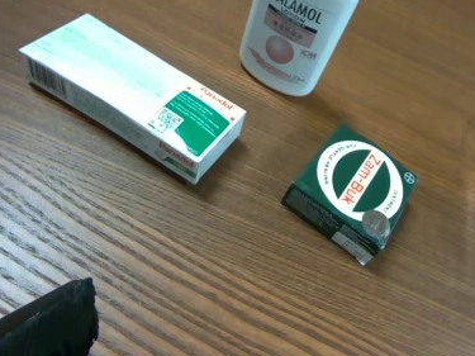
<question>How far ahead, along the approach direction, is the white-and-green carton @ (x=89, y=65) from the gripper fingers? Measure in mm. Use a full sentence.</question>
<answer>Looking down the gripper's axis, the fingertips are behind the white-and-green carton @ (x=89, y=65) by 159 millimetres.</answer>
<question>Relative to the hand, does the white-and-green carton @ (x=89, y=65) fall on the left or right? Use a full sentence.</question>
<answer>To grasp the white-and-green carton @ (x=89, y=65), the jaws have to slide left.</answer>
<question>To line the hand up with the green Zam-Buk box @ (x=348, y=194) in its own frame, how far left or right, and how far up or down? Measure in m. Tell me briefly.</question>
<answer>Shift 0.030 metres to the right and 0.054 metres down.</answer>
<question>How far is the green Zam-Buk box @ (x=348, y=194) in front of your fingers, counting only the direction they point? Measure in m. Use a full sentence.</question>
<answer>Along the gripper's pointing direction, the green Zam-Buk box @ (x=348, y=194) lies ahead of the fingertips by 0.135 metres.</answer>
